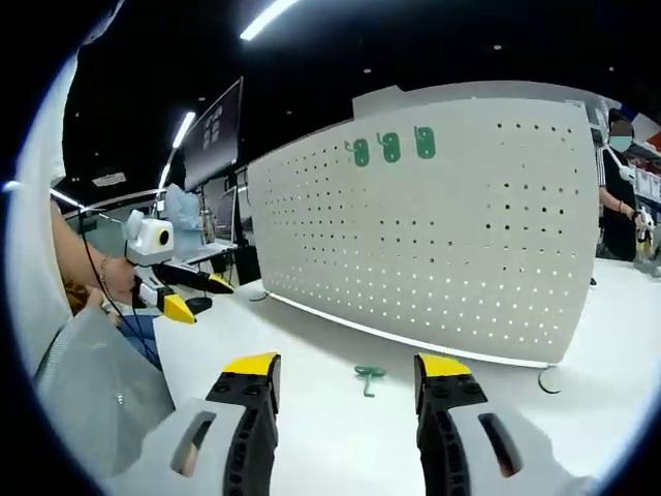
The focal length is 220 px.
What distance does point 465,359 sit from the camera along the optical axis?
0.904 feet

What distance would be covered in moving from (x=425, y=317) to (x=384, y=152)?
0.257 m

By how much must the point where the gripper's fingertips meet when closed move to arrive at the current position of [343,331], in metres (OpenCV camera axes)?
(-0.011, 0.094, 0.278)

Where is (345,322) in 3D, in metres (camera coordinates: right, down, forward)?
(0.005, 0.140, 0.428)

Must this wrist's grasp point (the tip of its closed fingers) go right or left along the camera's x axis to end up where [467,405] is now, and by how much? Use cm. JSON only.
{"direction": "right", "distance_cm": 3.0}

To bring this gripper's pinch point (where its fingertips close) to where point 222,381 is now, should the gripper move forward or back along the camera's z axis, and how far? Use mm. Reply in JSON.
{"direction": "back", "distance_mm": 63}

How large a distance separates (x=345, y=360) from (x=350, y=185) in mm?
281

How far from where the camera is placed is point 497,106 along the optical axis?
0.172 meters

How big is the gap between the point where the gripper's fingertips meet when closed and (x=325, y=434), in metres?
0.163

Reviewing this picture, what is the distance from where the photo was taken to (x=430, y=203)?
10.63 inches

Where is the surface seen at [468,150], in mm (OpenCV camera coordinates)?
(156, -129, 218)

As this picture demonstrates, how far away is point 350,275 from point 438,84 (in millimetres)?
3131

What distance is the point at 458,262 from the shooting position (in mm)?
264

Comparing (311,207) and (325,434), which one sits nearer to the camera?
(325,434)

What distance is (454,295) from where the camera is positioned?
276 millimetres

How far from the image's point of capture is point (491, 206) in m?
0.219

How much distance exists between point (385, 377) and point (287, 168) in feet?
1.402

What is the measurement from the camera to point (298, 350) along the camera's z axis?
1.151 ft

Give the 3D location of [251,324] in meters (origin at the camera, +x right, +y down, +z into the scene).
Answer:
(-0.205, 0.159, 0.441)

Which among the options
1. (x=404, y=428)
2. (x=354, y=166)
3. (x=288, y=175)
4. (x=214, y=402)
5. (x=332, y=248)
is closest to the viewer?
(x=214, y=402)

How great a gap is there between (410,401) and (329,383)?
0.378 feet

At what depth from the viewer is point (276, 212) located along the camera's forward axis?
485 mm

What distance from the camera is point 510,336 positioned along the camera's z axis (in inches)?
8.99

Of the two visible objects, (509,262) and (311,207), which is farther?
(311,207)

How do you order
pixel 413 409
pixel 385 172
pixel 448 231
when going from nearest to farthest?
pixel 413 409 < pixel 448 231 < pixel 385 172

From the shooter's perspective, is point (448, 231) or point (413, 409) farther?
point (448, 231)
